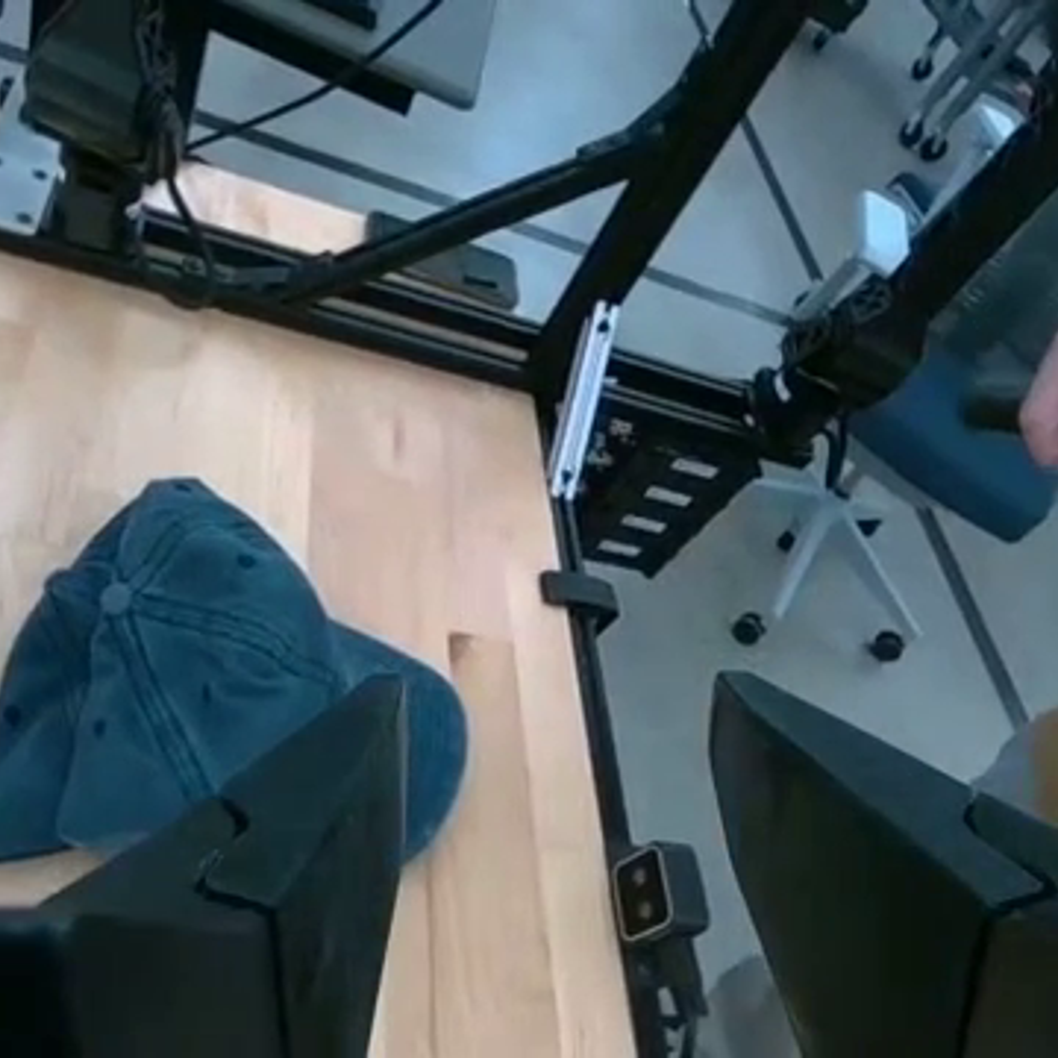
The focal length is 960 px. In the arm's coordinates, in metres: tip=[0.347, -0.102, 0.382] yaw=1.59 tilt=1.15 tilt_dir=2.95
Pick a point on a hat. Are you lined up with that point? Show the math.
Hat: pixel (180, 656)
Where the gripper would land, going straight down: below the picture
Offset right in the picture ≈ -0.021 m
Offset up in the picture ≈ 0.209 m
Picture right, in the arm's axes = (cos(yaw), sin(yaw)) = (cos(1.59), sin(1.59)) = (-0.019, 1.000)
Picture up, in the arm's axes = (-sin(yaw), cos(yaw)) = (-1.000, -0.019)
Move = offset right * picture right + offset up * picture up = -0.021 * (-0.019, 1.000) + 0.209 * (-1.000, -0.019) = (-0.209, -0.025) m
Target = tip + move = (0.347, -0.102) + (-0.209, -0.025) = (0.138, -0.127) m
Distance to move = sqrt((-0.209)^2 + (-0.025)^2) = 0.210 m
Lined up (within 0.02 m)? 0.210 >= 0.02, so no
